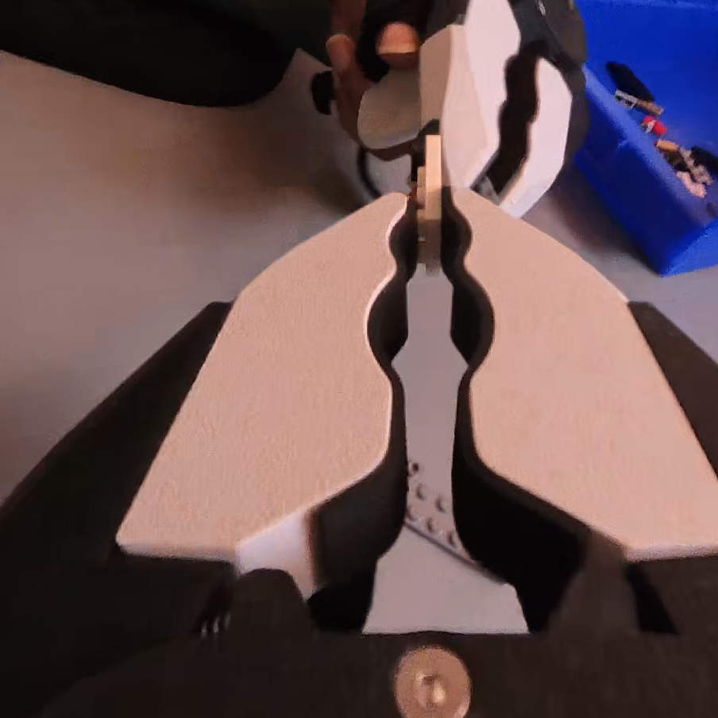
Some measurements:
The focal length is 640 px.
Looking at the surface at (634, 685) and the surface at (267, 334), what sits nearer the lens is the surface at (634, 685).
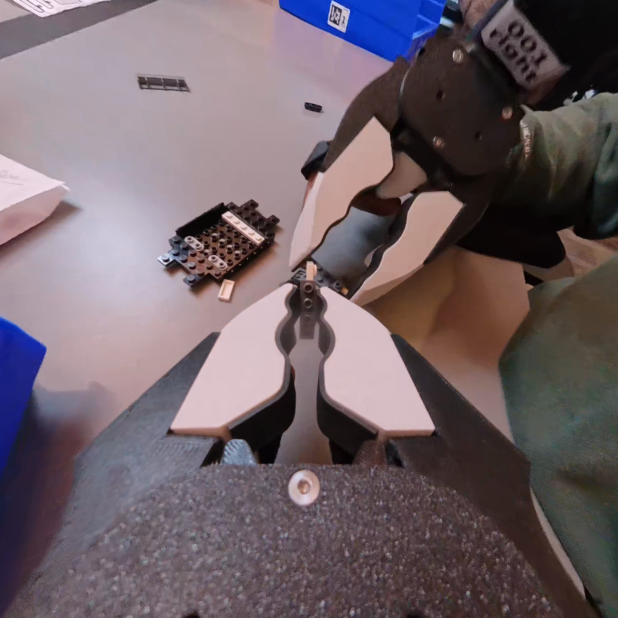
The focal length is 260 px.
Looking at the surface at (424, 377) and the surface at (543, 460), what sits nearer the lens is the surface at (424, 377).
